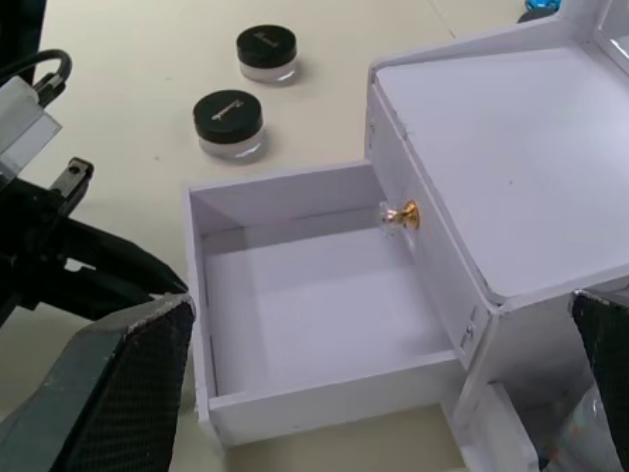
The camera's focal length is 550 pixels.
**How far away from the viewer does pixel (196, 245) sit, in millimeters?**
About 314 millimeters.

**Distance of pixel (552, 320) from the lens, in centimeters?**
Approximately 20.4 centimeters.

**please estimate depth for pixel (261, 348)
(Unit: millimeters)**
307 millimeters from the camera.

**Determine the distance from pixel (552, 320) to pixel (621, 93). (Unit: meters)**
That's roughly 0.141 meters.

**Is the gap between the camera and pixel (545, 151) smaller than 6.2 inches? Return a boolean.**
False

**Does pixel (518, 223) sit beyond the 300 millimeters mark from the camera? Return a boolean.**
False

